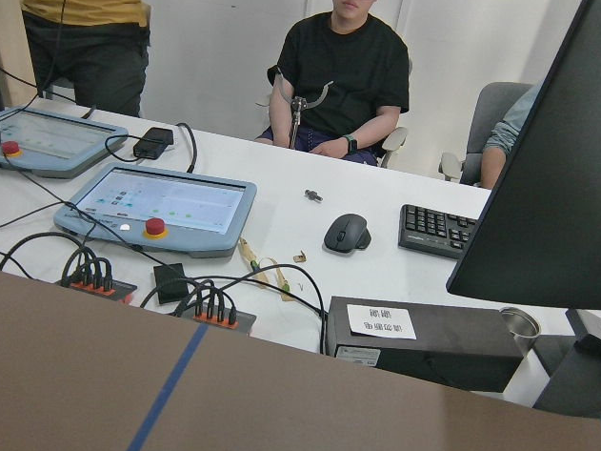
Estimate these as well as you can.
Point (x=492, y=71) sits two hundred three centimetres from the camera.
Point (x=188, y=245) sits sixty-eight centimetres from the camera.
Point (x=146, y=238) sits sixty-eight centimetres from the camera.
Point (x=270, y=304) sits sixty-four centimetres from the camera.
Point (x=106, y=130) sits ninety-eight centimetres from the camera.
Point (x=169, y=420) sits thirty-seven centimetres from the camera.
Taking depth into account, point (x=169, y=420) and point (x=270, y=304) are twenty-eight centimetres apart.
